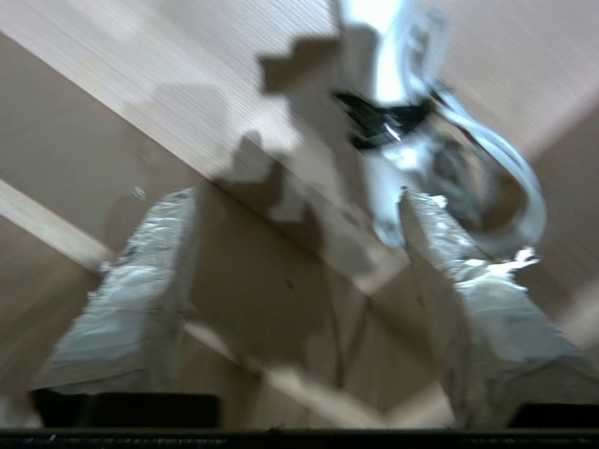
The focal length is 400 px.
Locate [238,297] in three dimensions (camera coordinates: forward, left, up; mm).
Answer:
(228, 35, -41)

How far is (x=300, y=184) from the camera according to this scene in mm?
271

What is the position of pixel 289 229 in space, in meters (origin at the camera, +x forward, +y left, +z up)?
(0.288, 0.008, -0.004)

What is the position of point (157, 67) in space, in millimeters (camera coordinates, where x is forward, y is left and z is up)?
(233, 85, 94)

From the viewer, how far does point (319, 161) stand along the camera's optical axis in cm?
26.1

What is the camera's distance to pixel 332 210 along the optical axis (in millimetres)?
278

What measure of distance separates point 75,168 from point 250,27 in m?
0.122

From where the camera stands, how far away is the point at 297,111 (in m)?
0.244

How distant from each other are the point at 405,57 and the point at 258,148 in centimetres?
11.1

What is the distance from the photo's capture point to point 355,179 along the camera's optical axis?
264 mm

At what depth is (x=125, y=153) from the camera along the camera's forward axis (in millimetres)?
238

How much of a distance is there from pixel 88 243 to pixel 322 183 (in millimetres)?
147

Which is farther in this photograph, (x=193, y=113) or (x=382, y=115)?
(x=193, y=113)

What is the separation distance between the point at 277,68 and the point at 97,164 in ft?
0.383

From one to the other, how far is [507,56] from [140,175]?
0.696 feet

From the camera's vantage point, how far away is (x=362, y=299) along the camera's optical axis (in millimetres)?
298

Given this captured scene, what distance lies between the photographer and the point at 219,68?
9.15 inches

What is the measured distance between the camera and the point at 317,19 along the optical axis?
21.6cm

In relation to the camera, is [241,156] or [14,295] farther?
[241,156]

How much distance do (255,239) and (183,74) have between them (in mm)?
112

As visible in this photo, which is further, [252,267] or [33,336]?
[252,267]
